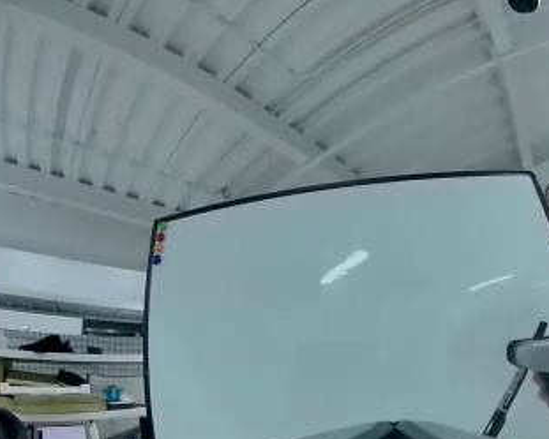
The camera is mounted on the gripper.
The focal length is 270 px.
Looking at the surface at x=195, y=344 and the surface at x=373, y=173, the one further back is the surface at x=373, y=173.
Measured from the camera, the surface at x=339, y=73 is 1.58 m away.
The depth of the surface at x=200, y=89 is 1.58 m.
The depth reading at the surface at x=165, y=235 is 0.83 m.
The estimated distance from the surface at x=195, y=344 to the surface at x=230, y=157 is 1.81 m.
